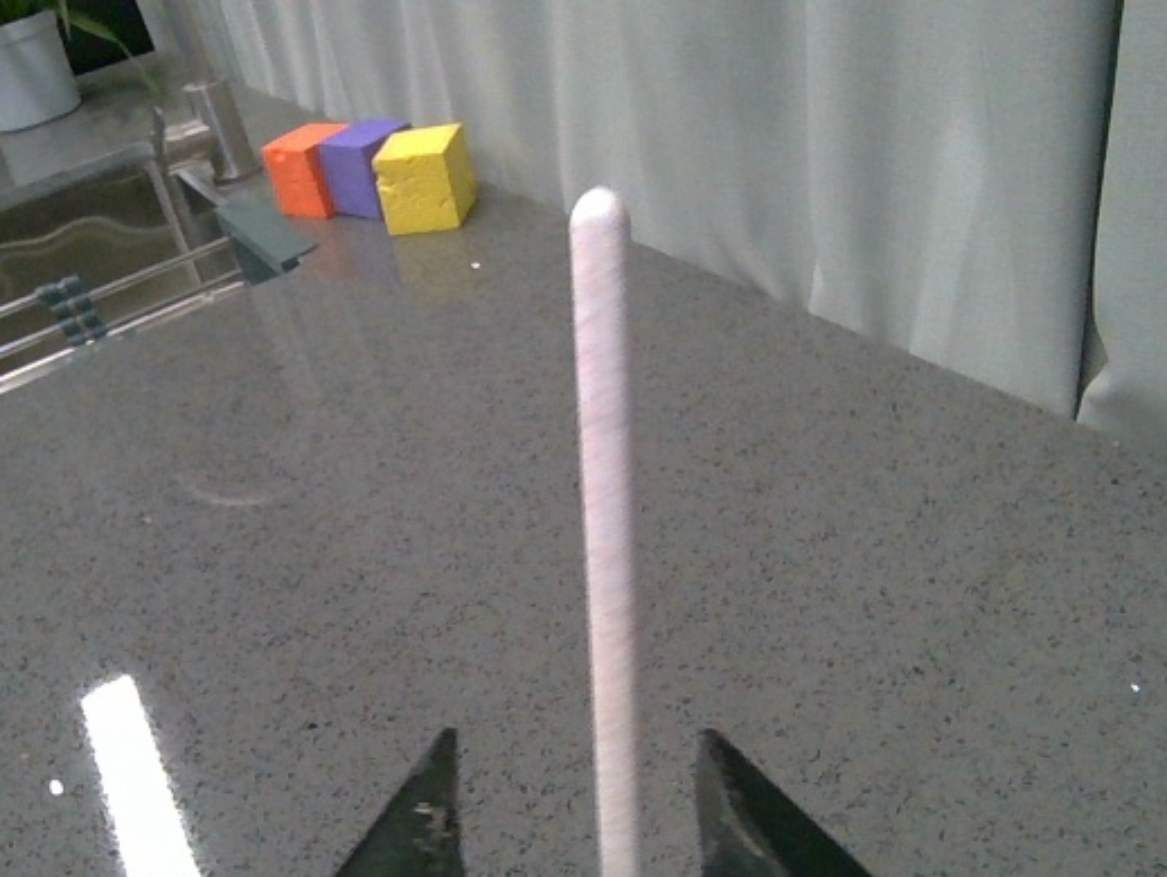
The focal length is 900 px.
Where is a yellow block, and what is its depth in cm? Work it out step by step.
Location: (424, 167)
Edge pixels: (415, 130), (435, 230)
Size in pixels = sqrt((435 - 415)^2 + (230 - 130)^2) = 102 px
Real size: about 8.0 cm
Depth = focal length * real size / size in pixels = 900 * 8.0 / 102 = 70.6 cm
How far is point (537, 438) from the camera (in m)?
0.470
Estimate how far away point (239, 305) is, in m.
0.708
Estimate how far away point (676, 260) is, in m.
0.602
